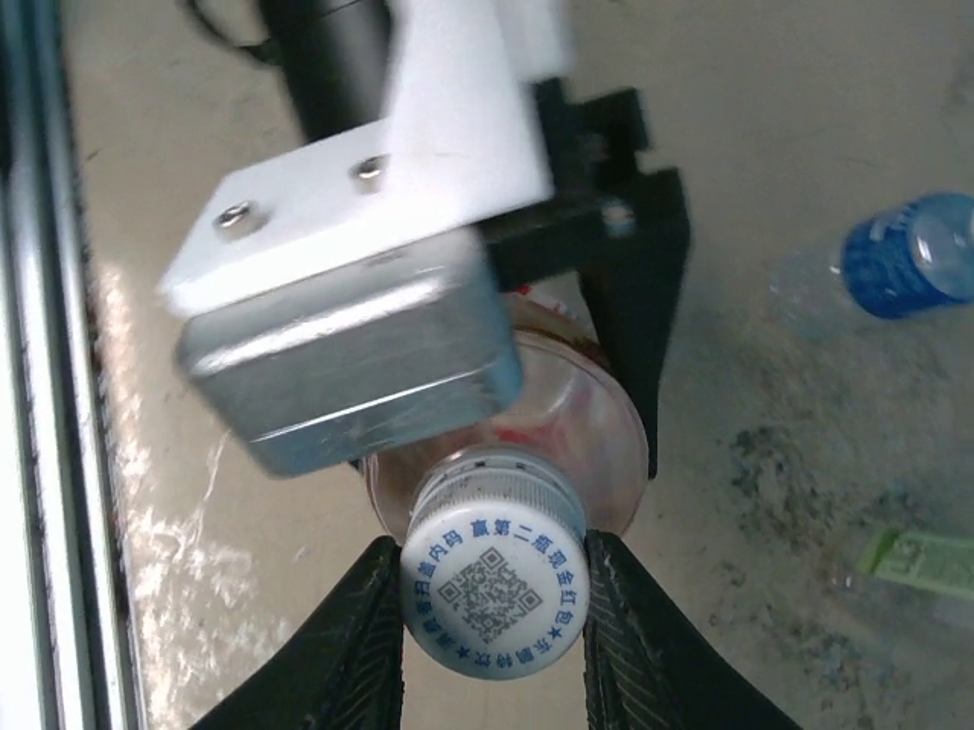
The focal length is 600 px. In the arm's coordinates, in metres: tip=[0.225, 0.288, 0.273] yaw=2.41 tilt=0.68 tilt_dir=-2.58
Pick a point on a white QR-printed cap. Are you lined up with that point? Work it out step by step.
White QR-printed cap: pixel (495, 569)
Going straight down, the gripper lands at: (496, 564)
Error right in the image ≈ -0.002 m
Error up in the image ≈ 0.001 m
Image right, in the arm's axes = (cos(yaw), sin(yaw)) = (cos(2.41), sin(2.41)) = (-0.744, 0.668)
Image up, in the arm's axes = (-sin(yaw), cos(yaw)) = (-0.668, -0.744)
Move = error right * image right + error up * image up = -0.002 * (-0.744, 0.668) + 0.001 * (-0.668, -0.744) = (0.001, -0.002) m
Goal = tip + move = (0.225, 0.288) + (0.001, -0.002) = (0.226, 0.286) m
Distance to move = sqrt(0.001^2 + (-0.002)^2) = 0.002 m
Lined up (within 0.02 m)? 0.002 < 0.02, so yes
